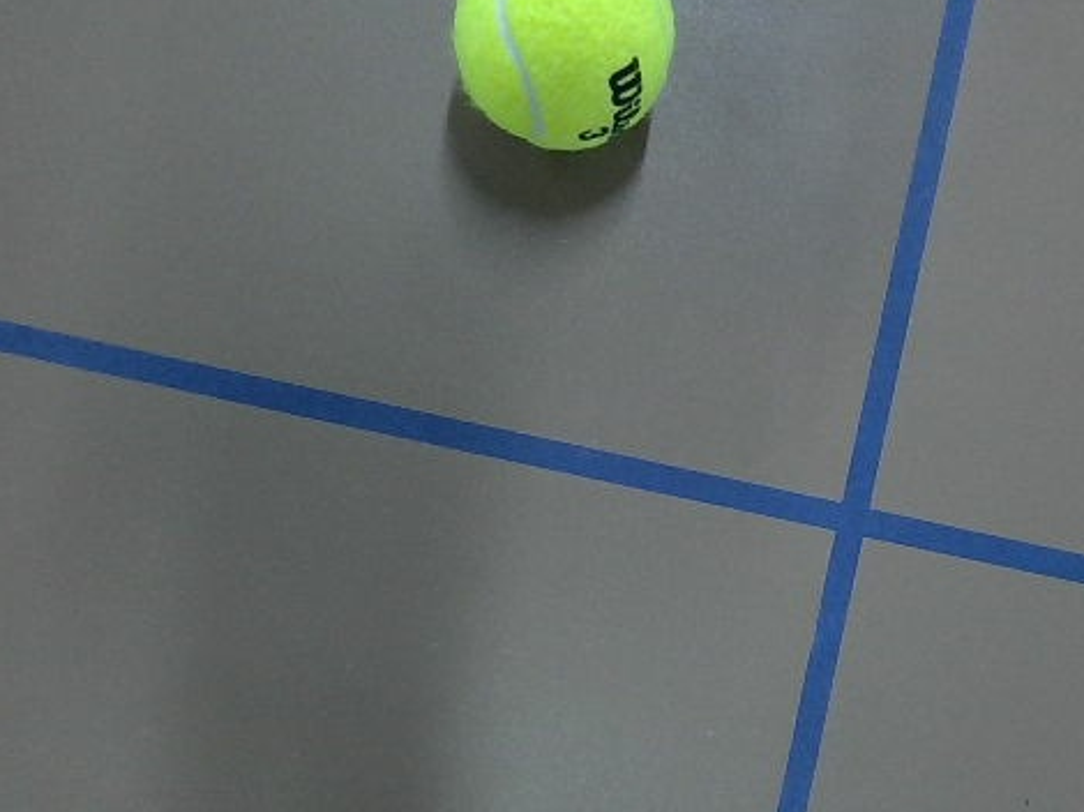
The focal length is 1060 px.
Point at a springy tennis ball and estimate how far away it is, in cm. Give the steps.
Position in the image: (561, 33)
Endpoints: (455, 31), (672, 31)
Size in pixels = 672 − 455 = 217 px
True size ≈ 6.5 cm
Depth = focal length × true size ÷ size in pixels = 1060 × 6.5 ÷ 217 = 31.8 cm
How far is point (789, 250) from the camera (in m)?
0.372
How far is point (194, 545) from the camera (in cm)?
35.1
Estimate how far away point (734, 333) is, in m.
0.370
